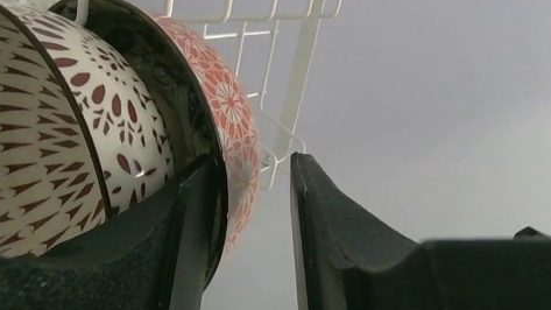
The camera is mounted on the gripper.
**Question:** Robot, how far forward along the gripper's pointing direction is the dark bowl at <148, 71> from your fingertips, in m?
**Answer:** 0.015 metres

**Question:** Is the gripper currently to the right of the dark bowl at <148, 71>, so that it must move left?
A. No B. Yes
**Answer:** B. Yes

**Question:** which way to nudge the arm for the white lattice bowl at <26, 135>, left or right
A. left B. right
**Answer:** A. left

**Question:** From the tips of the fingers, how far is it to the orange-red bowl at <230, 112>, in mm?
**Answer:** 20 millimetres

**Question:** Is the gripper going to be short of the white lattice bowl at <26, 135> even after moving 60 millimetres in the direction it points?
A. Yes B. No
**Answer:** B. No

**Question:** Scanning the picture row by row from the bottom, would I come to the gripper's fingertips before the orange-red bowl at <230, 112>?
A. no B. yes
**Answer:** B. yes

